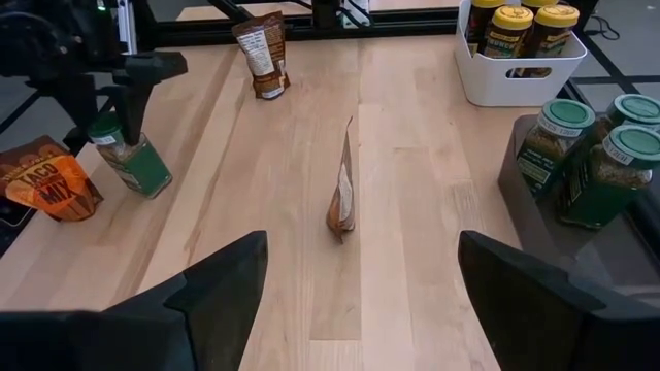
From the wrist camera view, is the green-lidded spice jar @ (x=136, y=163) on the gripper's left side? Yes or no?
yes
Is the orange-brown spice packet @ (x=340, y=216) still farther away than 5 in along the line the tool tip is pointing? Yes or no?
yes
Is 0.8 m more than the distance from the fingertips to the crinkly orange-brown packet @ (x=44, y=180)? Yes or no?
yes
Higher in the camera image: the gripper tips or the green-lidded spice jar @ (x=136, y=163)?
The green-lidded spice jar @ (x=136, y=163) is higher in the camera image.
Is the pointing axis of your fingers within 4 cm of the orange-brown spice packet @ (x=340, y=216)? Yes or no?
no
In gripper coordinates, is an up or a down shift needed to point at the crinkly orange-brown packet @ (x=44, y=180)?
You'd move down.
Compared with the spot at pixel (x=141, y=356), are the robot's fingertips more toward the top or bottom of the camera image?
The robot's fingertips are closer to the top edge than the spot at pixel (x=141, y=356).
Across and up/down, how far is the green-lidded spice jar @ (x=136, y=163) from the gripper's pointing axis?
In the gripper's frame, pointing the fingers straight at the green-lidded spice jar @ (x=136, y=163) calls for a shift of 0.239 m to the left and 0.053 m down.
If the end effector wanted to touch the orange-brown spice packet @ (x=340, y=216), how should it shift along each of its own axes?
The gripper should go 0.002 m to the left, 0.091 m down and 0.212 m forward.
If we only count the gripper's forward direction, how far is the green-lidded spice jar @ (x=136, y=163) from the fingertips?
About 0.275 m along the axis.
